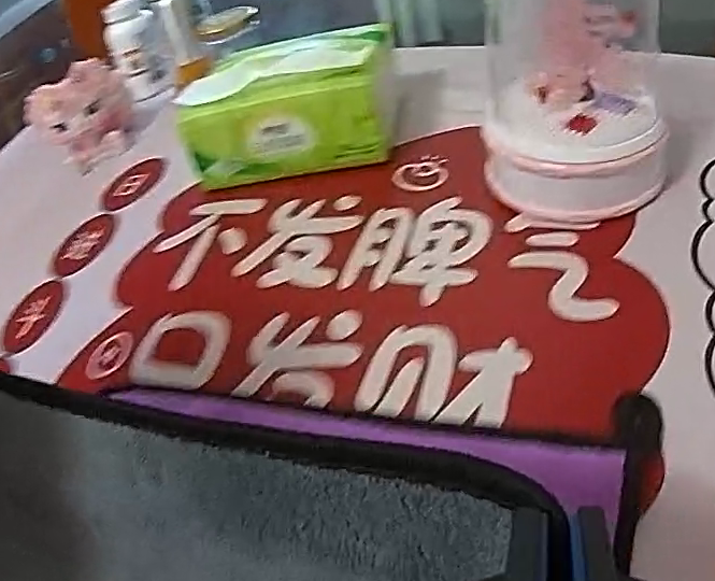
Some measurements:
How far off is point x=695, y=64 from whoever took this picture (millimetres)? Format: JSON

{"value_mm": 443}

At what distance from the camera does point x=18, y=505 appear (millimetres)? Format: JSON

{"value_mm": 247}

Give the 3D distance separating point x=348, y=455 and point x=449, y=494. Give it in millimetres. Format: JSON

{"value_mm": 30}

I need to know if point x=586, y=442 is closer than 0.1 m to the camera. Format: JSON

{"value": false}

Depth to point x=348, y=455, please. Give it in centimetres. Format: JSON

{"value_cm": 17.4}

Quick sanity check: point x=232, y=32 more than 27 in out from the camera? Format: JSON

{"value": false}

